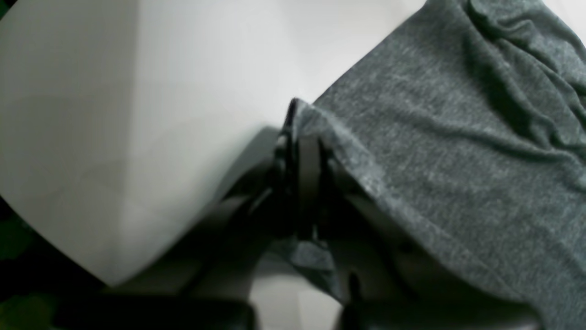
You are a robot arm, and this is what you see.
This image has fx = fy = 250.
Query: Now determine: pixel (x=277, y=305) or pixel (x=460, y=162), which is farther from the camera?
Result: pixel (x=460, y=162)
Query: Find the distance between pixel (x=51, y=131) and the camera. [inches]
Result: approximately 5.5 inches
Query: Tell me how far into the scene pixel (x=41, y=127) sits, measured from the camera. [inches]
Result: approximately 5.5 inches
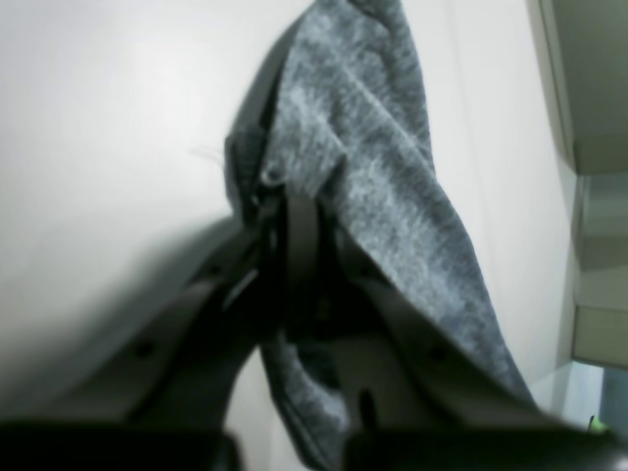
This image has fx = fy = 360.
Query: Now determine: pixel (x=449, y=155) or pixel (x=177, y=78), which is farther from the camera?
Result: pixel (x=449, y=155)
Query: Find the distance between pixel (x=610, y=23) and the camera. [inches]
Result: approximately 18.8 inches
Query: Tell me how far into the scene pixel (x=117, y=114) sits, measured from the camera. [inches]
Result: approximately 3.6 inches
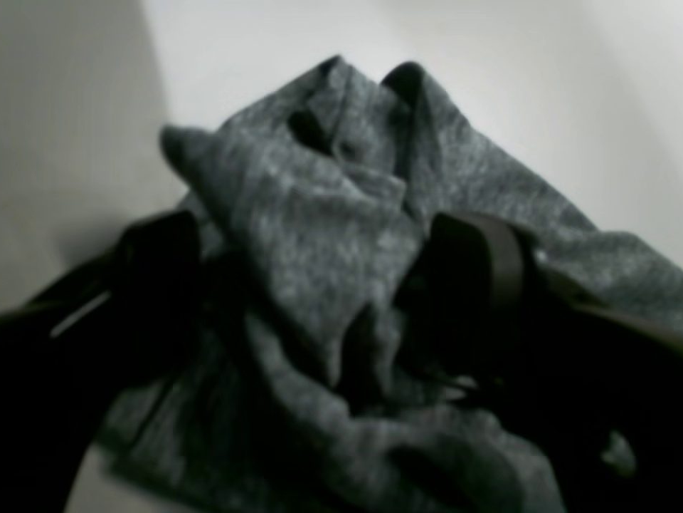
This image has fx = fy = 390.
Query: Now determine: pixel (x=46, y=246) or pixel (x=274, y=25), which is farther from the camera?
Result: pixel (x=274, y=25)
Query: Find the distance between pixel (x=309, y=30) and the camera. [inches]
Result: approximately 5.2 inches
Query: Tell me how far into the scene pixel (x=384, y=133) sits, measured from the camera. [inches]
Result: approximately 4.8 inches
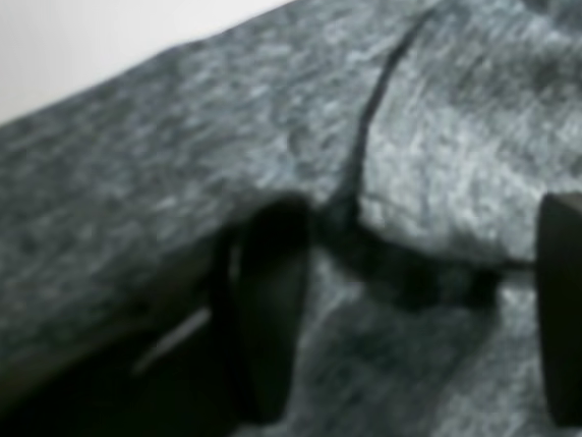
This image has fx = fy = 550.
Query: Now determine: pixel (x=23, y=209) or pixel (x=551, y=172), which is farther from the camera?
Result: pixel (x=551, y=172)
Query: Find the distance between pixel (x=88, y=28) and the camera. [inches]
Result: approximately 4.5 inches
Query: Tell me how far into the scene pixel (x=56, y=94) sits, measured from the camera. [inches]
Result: approximately 4.3 inches
